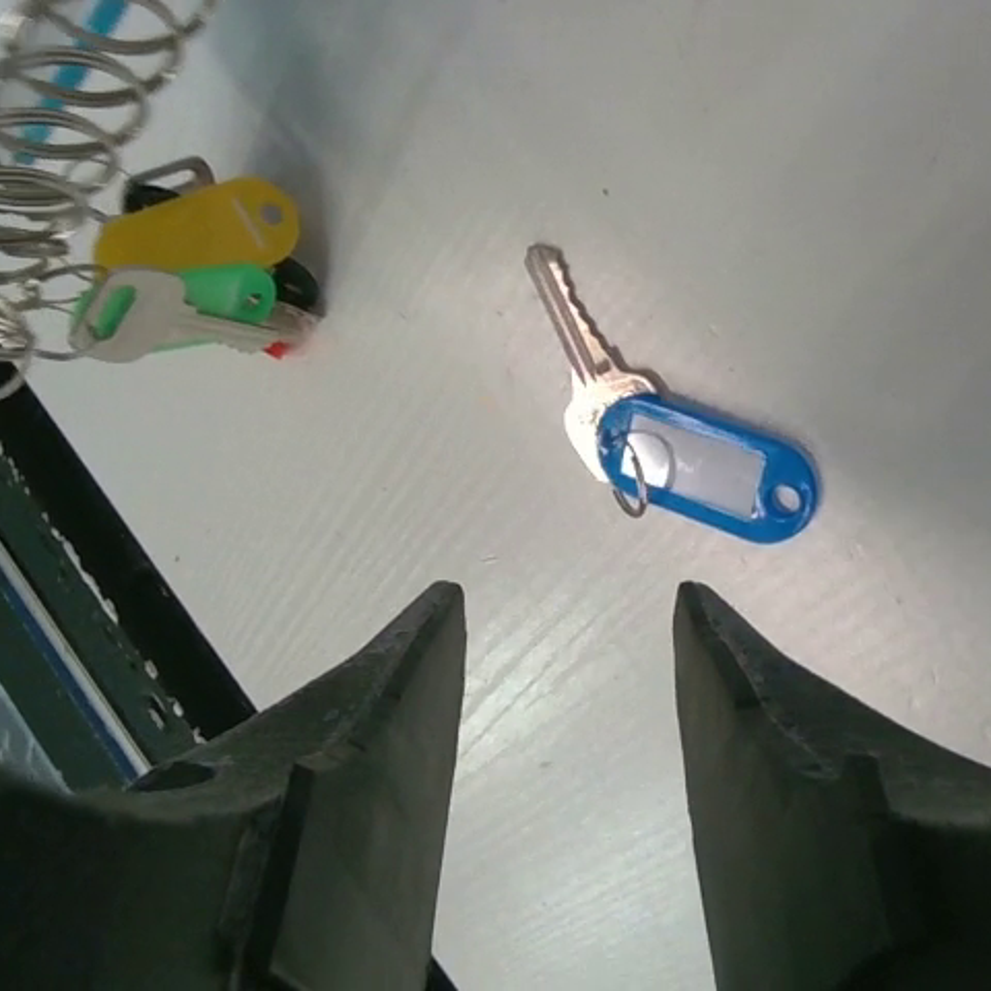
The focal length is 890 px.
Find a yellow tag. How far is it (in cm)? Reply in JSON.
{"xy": [226, 226], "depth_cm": 20.8}
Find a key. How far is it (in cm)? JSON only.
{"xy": [153, 310], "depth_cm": 19.4}
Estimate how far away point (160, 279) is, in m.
0.189
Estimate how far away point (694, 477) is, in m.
0.188
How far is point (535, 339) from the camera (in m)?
0.200
